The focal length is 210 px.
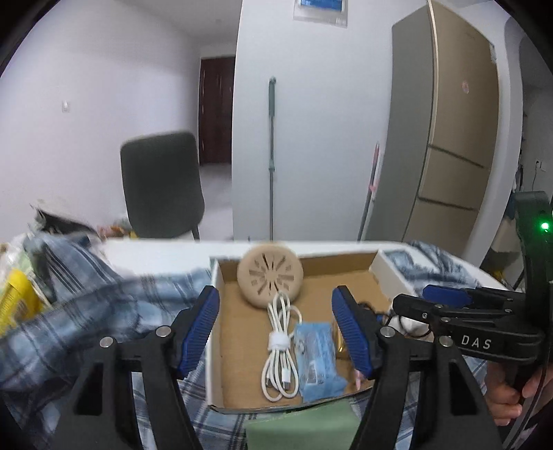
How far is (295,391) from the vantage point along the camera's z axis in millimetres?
155

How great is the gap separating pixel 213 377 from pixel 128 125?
95.35 inches

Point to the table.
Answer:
(155, 253)

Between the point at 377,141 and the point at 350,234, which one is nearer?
the point at 377,141

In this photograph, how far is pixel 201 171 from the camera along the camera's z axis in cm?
357.5

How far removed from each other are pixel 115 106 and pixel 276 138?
166.8 centimetres

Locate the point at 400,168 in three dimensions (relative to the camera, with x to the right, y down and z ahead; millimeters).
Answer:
(672, -314, 991)

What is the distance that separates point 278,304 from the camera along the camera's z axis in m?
0.236

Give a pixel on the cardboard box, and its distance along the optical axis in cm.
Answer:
(346,268), 30.5 cm

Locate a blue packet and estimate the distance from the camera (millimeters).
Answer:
[317,357], 165 millimeters

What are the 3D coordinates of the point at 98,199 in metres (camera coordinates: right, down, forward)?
(-1.583, -0.245, 1.393)

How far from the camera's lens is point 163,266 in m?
0.310

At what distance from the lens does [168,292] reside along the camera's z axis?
218mm

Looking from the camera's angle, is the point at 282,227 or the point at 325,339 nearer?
the point at 325,339

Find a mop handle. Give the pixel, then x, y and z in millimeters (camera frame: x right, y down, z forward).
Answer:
(271,161), at (-29, -380, 1237)

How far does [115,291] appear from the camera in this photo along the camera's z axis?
0.169 m

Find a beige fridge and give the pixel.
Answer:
(450, 138)

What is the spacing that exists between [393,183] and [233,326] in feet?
3.851

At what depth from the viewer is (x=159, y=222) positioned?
0.925 metres

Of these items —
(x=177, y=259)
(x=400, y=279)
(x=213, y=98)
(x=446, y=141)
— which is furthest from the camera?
(x=213, y=98)

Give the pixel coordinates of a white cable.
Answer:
(281,350)

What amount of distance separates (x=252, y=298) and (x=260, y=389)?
0.360 ft

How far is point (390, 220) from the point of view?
1.110m
